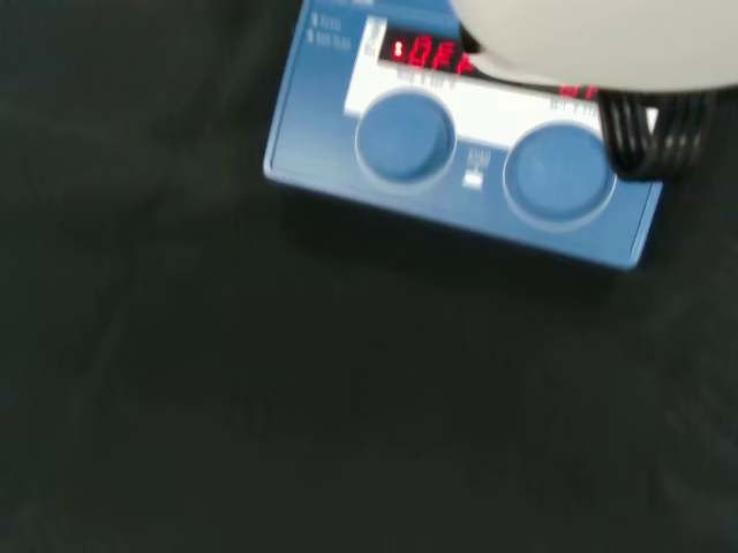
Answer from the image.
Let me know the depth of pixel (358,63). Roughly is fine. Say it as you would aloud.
thirty centimetres
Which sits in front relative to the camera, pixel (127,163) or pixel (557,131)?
pixel (557,131)
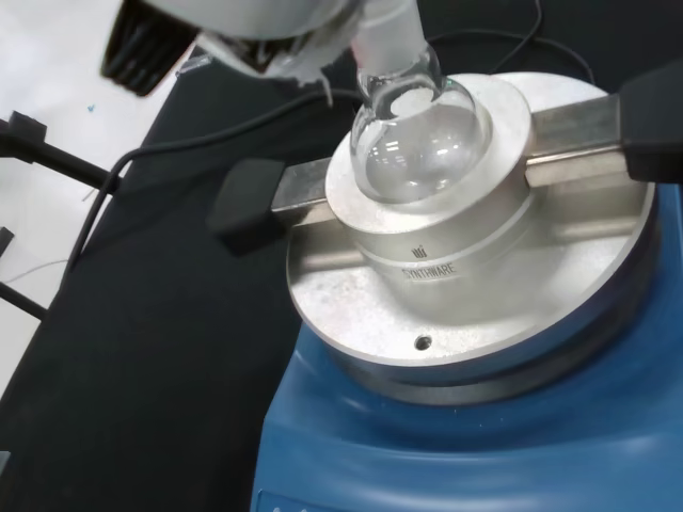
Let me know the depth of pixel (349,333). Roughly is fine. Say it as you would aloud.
twenty-four centimetres
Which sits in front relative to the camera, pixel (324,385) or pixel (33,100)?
pixel (324,385)
